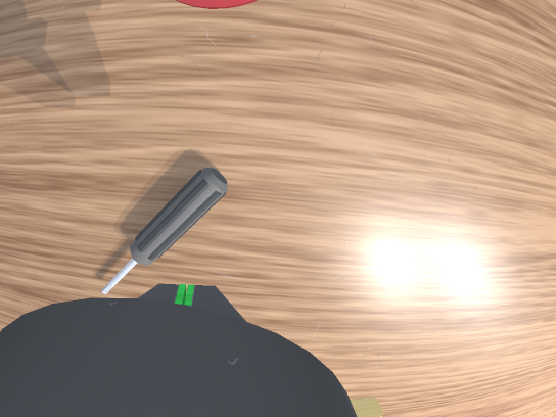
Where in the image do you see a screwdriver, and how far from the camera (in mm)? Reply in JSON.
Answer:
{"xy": [175, 220], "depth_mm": 177}

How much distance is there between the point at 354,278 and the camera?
220mm

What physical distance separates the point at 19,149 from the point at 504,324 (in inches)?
17.26

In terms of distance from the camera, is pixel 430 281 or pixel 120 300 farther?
pixel 430 281

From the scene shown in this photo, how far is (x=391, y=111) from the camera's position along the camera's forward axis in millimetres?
180

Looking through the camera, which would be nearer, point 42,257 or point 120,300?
point 120,300

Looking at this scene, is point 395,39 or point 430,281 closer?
point 395,39

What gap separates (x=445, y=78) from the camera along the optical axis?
0.174 m

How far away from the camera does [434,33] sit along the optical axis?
0.538 ft

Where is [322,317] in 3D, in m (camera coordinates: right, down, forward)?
(0.035, 0.080, 0.231)

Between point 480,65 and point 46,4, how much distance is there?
279 millimetres

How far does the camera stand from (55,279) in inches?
8.24

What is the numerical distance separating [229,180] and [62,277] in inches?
6.09

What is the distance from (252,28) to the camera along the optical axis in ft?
0.521

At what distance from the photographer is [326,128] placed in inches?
7.16

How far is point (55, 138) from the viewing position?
17.1 centimetres

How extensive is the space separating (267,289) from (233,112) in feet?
0.390

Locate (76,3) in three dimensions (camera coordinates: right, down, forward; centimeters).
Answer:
(-11.5, -12.6, 14.1)
